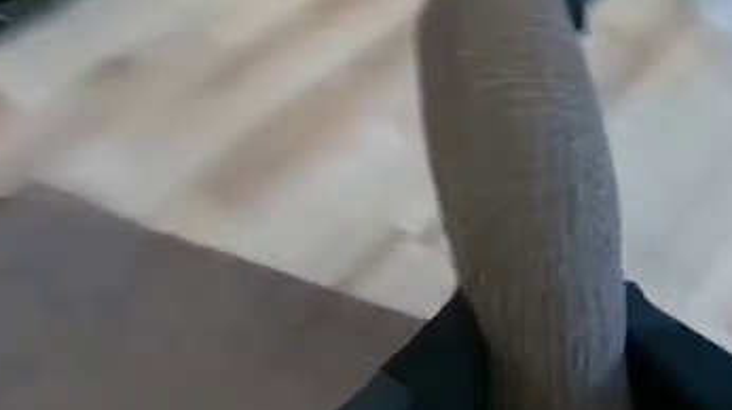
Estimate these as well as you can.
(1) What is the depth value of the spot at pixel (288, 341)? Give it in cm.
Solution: 29.8 centimeters
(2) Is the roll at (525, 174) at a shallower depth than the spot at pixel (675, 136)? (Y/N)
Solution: Y
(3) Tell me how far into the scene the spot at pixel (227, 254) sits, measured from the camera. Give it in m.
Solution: 0.322 meters
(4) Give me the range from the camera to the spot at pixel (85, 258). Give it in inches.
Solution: 12.8 inches
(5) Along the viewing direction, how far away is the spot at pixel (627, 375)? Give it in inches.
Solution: 3.1 inches
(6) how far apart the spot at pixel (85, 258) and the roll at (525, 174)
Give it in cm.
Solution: 28.1 centimeters
